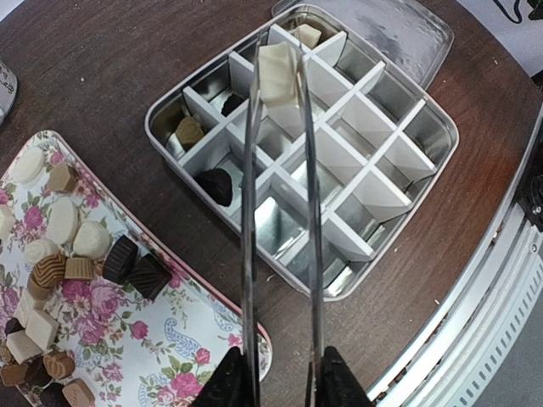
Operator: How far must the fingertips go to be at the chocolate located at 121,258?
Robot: About 14.7 centimeters straight-line.
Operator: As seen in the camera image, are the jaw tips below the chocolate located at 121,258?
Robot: Yes.
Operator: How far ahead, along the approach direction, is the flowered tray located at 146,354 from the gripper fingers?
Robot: 6.3 centimeters from the fingertips.
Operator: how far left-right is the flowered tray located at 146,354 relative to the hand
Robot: Best guess: 10.7 centimeters left.
